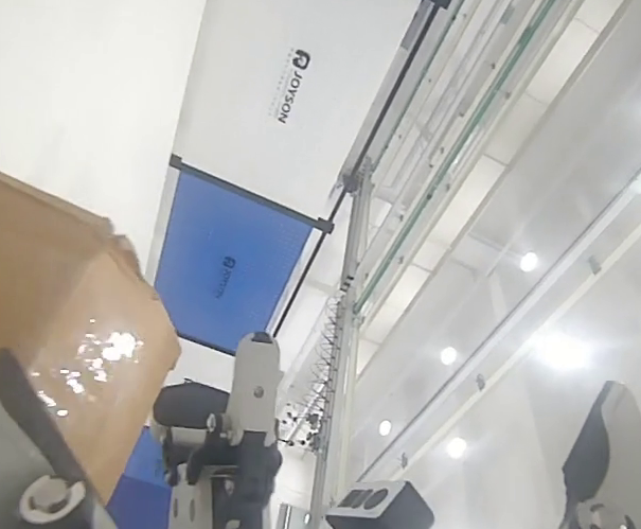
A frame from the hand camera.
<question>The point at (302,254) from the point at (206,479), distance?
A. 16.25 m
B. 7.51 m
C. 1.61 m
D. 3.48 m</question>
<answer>D</answer>
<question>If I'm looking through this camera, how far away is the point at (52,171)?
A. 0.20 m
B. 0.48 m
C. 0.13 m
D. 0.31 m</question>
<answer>D</answer>
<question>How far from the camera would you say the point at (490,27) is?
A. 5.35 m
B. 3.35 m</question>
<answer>A</answer>
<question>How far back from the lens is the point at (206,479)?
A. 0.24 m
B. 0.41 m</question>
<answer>A</answer>
